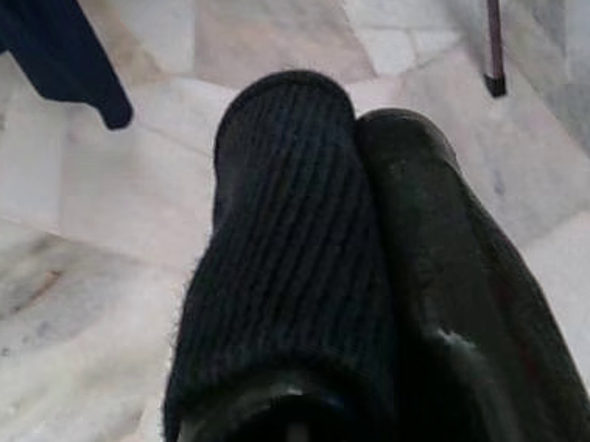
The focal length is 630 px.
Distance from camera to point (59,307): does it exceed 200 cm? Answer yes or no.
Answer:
No
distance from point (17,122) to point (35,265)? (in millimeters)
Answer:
256 mm
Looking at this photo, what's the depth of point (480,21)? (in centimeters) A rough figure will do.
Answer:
100 cm
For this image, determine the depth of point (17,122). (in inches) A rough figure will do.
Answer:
39 in
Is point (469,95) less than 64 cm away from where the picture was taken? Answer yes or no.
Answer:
No
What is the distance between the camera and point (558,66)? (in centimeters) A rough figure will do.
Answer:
96 cm
